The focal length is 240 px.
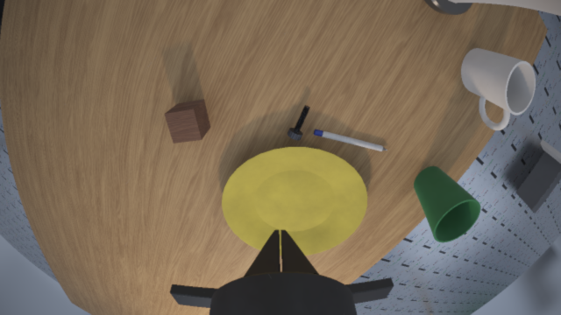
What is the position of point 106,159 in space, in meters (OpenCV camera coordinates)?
(-0.307, 0.004, 0.350)

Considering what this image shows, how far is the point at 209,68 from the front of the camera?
0.278 meters

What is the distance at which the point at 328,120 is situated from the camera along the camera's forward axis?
310mm

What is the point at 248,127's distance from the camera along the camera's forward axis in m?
0.318

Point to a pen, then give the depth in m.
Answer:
[348, 140], 0.315 m

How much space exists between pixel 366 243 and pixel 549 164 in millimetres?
1958

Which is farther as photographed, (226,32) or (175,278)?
(175,278)

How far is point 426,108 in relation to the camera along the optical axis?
294mm

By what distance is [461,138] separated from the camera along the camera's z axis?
0.314m

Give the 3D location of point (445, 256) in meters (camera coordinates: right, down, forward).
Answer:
(1.411, 0.850, 1.604)

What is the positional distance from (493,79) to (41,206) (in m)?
0.996

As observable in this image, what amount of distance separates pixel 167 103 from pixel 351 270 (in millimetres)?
485

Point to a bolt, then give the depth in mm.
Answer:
(301, 121), 298 mm

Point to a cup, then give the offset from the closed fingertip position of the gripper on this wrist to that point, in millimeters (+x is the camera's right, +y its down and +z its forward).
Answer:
(442,200), offset (218, 11, 129)

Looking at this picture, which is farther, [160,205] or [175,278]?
[175,278]

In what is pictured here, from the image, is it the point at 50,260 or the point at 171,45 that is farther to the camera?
the point at 50,260

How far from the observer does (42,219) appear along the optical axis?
1.540 feet

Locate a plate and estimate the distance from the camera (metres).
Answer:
[295, 199], 0.372 metres

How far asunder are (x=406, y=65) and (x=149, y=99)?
1.146 feet

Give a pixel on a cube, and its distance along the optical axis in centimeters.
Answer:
[188,121], 27.1 centimeters

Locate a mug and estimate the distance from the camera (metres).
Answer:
(493, 81), 0.199 metres

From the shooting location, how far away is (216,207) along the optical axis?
15.41 inches

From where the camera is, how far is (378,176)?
35.2 cm
